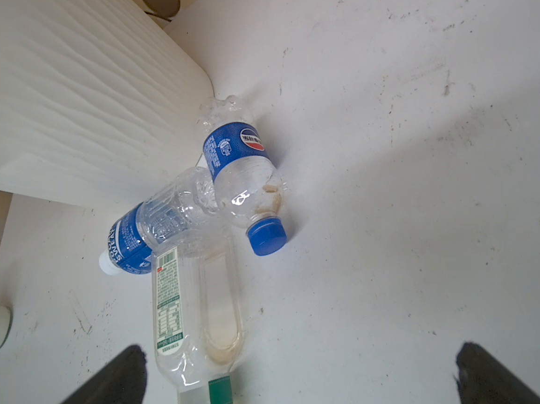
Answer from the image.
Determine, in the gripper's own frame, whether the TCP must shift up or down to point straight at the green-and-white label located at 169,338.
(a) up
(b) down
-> (b) down
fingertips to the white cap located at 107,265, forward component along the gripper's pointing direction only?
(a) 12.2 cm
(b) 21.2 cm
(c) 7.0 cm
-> (b) 21.2 cm
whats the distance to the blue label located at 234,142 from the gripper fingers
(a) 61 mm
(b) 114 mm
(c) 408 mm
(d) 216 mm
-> (d) 216 mm
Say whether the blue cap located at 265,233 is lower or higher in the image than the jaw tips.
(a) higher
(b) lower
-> (a) higher
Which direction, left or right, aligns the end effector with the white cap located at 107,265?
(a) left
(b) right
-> (a) left
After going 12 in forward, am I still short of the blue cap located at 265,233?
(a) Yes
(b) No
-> (b) No
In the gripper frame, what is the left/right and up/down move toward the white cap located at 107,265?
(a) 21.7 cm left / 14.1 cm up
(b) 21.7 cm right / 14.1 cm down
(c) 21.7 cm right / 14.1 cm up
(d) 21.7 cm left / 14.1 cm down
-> (d) 21.7 cm left / 14.1 cm down
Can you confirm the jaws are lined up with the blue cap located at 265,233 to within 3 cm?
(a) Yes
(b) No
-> (b) No
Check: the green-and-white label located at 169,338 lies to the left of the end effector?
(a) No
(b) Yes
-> (b) Yes
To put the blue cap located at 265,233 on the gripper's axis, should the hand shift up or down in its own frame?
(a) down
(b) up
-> (a) down
